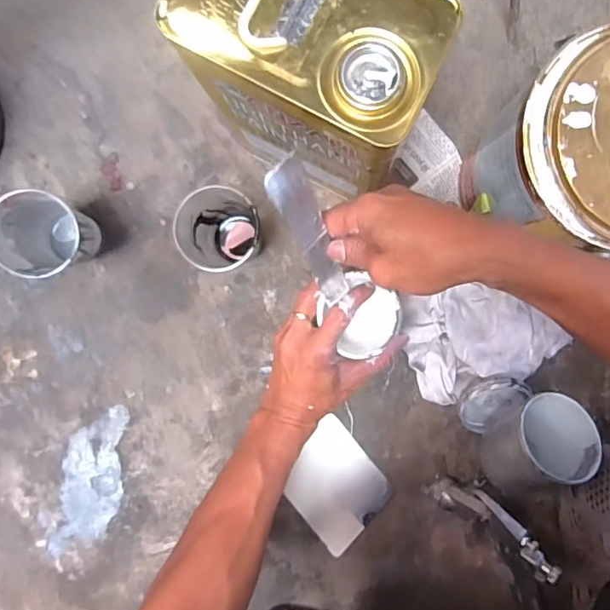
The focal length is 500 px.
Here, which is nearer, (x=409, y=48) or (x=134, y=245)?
(x=409, y=48)

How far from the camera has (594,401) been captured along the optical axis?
1.769ft

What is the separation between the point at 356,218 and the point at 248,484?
0.784 feet

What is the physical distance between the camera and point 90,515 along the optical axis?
58.2 cm

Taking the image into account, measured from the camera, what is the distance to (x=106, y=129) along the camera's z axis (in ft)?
1.825

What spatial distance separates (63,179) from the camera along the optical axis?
56.0 centimetres

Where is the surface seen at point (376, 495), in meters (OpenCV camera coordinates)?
(0.082, 0.210, 0.562)

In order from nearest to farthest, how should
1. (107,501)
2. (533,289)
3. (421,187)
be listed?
(533,289) → (421,187) → (107,501)

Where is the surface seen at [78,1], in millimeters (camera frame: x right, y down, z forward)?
(-233, -319, 548)

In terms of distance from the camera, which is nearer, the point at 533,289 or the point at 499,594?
the point at 533,289

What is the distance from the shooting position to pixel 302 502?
1.864 ft

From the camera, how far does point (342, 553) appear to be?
1.854ft

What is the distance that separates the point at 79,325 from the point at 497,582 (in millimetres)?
540

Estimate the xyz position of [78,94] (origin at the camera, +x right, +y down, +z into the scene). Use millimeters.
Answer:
(-233, -221, 552)

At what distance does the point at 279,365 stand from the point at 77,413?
266 millimetres

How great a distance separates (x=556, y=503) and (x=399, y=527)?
17.4cm

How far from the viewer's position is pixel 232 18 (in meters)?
0.299

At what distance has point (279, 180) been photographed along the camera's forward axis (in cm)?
27.2

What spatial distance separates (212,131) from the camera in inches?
21.82

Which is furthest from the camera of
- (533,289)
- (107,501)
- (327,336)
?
(107,501)

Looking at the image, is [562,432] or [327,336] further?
[562,432]

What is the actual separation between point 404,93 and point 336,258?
12.5 cm

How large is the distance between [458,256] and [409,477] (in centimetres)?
34.6
